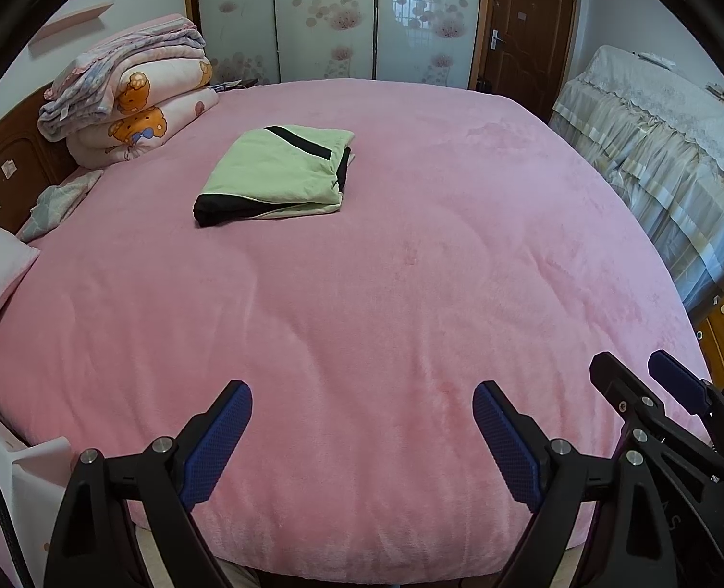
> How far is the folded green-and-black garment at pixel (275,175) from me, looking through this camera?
The depth is 49.3 centimeters.
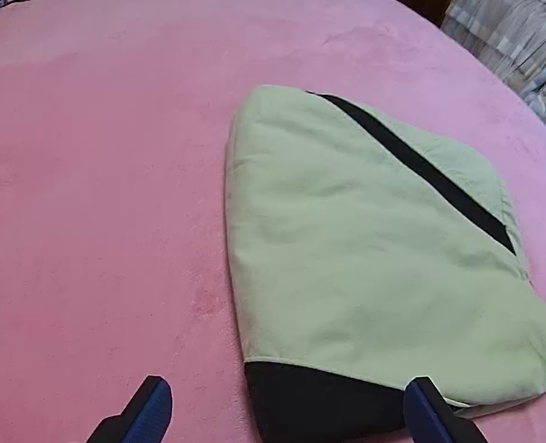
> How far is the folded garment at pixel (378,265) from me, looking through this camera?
The depth is 23.6 centimeters.
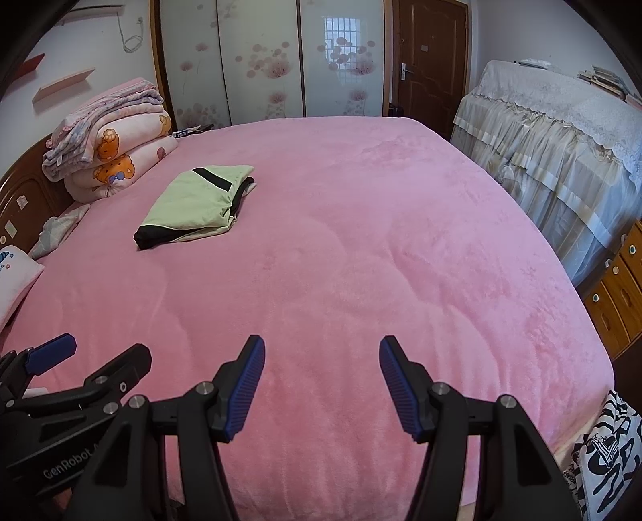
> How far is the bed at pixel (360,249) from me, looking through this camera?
The depth is 43.8 centimeters.
